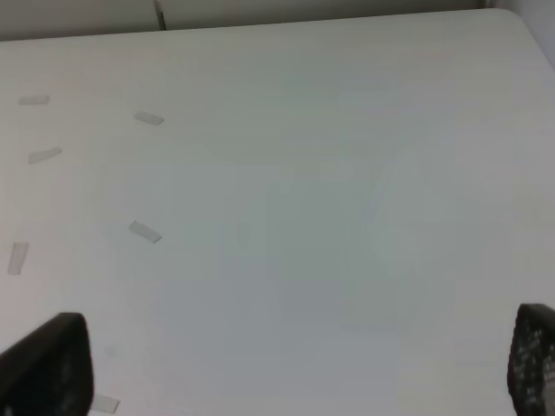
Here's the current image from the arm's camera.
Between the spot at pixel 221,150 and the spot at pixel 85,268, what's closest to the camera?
the spot at pixel 85,268
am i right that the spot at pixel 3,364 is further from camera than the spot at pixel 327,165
nope
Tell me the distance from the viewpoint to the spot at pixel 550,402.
10.2 centimetres
